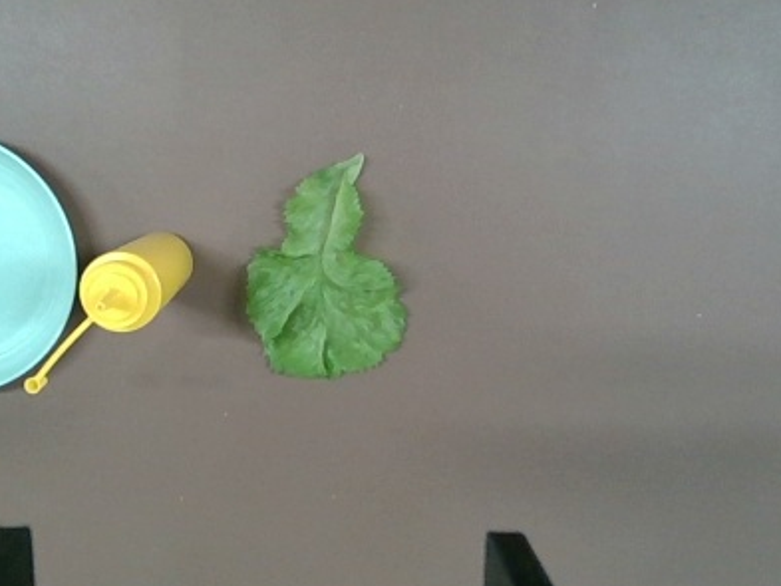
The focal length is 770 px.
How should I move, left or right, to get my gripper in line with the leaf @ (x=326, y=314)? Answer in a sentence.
Relative to the gripper, the leaf @ (x=326, y=314) is on the right.
